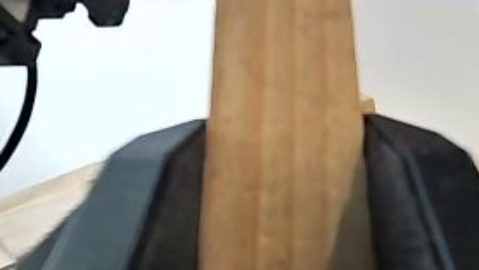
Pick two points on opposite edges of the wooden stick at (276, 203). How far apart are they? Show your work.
Physical size ≈ 2.6 cm
Endpoints: (203, 203), (364, 203)
Size in the image = 364 − 203 = 161 px
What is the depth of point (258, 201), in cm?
8.6
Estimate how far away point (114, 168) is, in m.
0.074
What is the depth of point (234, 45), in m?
0.100
